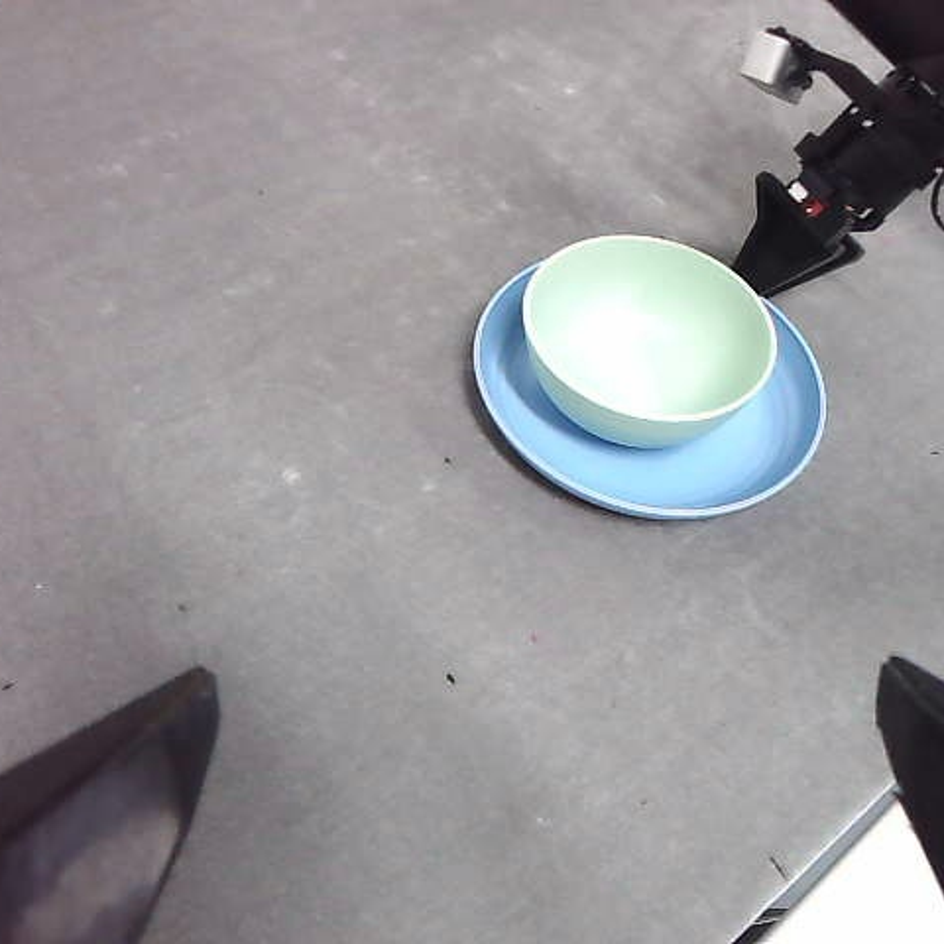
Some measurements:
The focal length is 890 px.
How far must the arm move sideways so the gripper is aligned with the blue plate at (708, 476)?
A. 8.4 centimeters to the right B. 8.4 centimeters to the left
A

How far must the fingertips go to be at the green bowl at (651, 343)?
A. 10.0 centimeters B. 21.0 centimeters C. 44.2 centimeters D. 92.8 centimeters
C

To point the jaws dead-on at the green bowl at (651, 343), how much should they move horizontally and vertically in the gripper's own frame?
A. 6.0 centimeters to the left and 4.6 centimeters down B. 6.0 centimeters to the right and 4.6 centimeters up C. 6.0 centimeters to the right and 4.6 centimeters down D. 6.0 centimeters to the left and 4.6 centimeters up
C

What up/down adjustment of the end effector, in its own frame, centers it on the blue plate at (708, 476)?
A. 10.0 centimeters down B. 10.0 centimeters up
A

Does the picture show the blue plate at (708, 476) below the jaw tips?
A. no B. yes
A

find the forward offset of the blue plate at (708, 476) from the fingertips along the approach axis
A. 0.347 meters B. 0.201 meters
A

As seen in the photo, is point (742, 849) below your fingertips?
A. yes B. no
A

